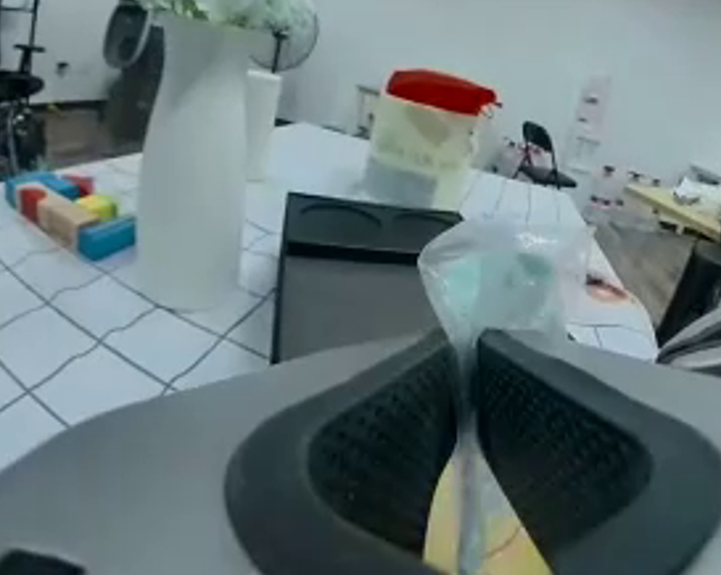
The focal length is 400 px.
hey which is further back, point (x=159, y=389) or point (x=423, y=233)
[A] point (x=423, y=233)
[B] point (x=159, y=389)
A
